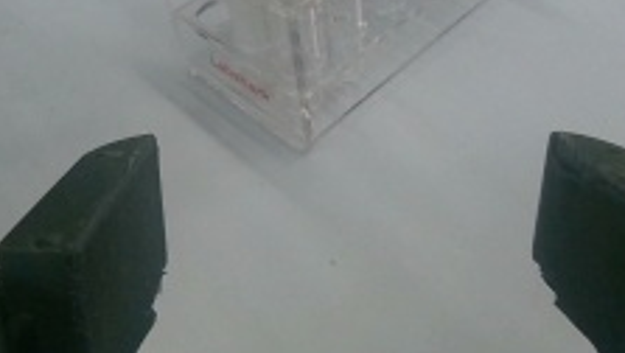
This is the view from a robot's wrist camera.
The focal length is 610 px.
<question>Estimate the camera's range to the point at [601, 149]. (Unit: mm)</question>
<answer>Approximately 93 mm.</answer>
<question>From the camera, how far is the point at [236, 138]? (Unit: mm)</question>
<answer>Around 256 mm.</answer>
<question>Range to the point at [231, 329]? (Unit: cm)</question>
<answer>Maybe 20.4 cm.</answer>
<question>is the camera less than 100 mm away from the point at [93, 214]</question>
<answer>yes</answer>
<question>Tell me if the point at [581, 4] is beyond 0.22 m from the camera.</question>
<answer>yes</answer>
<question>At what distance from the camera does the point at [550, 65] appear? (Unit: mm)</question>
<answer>Maybe 268 mm.</answer>
